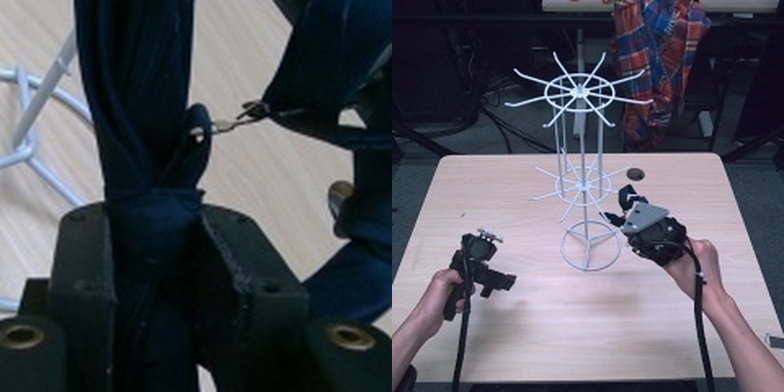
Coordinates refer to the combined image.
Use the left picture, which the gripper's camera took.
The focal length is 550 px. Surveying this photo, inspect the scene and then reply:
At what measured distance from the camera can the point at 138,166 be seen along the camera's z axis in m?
0.097

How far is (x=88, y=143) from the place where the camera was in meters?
0.312

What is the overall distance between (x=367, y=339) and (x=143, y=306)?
37 mm

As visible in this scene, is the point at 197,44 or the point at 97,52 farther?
the point at 197,44

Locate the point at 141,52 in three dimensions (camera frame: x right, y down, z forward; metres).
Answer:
(-0.010, -0.024, 0.095)

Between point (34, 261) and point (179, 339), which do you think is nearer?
point (179, 339)

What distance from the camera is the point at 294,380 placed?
7.7 centimetres

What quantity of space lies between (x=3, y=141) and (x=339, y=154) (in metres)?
0.267

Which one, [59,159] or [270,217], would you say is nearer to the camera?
[59,159]

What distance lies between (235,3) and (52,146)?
0.751ft

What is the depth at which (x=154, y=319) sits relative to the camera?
0.095 meters

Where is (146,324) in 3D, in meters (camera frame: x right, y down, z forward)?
(-0.009, 0.022, 0.094)

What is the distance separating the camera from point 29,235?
0.876 feet

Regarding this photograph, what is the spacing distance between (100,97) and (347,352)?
0.186ft

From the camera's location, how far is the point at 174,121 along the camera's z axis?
9.8cm

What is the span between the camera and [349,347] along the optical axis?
7.2 cm

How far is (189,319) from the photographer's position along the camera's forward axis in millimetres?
97

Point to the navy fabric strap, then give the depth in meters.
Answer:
(143, 64), 0.095 meters
